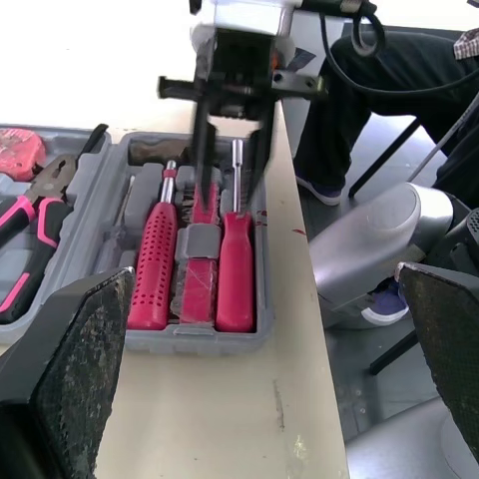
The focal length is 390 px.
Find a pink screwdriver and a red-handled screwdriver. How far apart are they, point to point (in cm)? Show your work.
Pink screwdriver: pixel (151, 298), depth ≈ 21.7 cm
Red-handled screwdriver: pixel (235, 311), depth ≈ 21.8 cm
Offset across the image ≈ 4.7 cm
Depth offset = 21.8 - 21.7 = 0.1 cm
Distance = √(offset across the image² + depth offset²) = √(4.7² + 0.1²) = 4.7 cm
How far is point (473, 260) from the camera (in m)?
0.34
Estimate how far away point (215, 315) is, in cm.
22.0
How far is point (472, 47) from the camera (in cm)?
95.7
